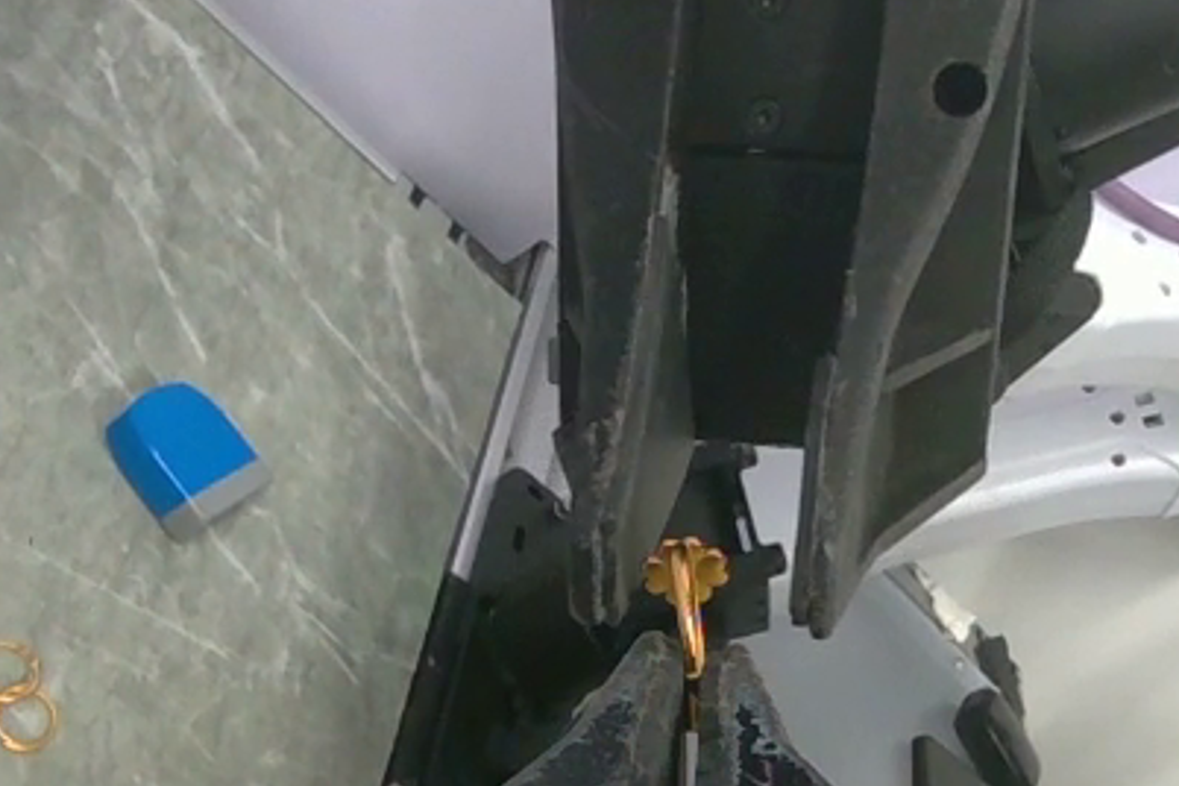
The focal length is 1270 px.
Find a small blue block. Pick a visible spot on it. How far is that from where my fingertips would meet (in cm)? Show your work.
Where the fingertips would meet: at (698, 655), depth: about 14.9 cm
Small blue block: at (189, 461), depth: about 47.0 cm
Forward = object depth - fingertip depth = 47.0 - 14.9 = 32.1 cm
Right of the fingertips: about -20.3 cm
Down from the fingertips: about -3.4 cm
Distance = sqrt(forward^2 + right^2 + down^2) = sqrt(32.1^2 + (-20.3)^2 + (-3.4)^2) = 38.1 cm
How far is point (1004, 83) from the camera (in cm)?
18.9
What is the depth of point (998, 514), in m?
0.516
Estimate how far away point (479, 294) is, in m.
0.706
